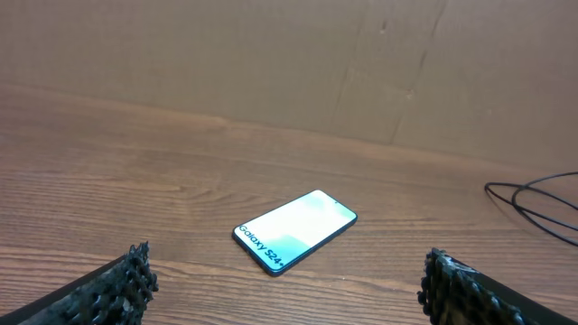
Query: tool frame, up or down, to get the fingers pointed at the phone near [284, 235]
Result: Go down.
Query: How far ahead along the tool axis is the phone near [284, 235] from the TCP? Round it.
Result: That'd be 0.19 m.
